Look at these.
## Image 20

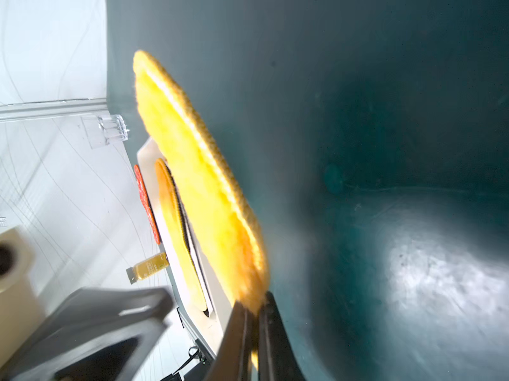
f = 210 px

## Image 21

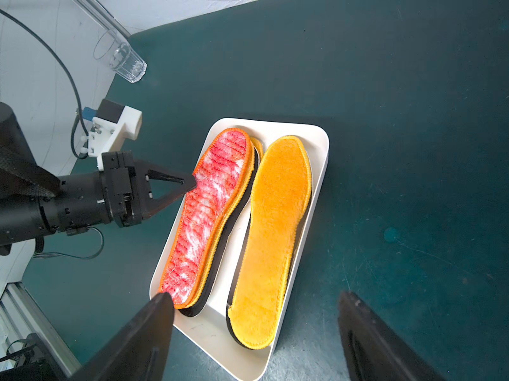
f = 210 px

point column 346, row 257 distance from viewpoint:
9.8 inches.
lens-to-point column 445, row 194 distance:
9.0 inches.
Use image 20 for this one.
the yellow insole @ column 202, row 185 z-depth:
3.5 inches.
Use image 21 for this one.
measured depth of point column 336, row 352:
8.9 inches.
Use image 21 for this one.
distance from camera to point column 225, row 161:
12.3 inches.
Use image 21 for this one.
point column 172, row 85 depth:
19.5 inches.
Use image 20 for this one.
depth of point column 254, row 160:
6.6 inches.
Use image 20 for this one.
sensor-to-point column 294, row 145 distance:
5.2 inches.
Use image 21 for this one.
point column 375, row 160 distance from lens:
10.5 inches.
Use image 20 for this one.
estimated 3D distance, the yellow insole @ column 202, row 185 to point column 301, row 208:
3.0 inches.
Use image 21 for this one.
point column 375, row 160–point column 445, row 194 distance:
2.9 inches.
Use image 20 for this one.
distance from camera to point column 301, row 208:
5.6 inches.
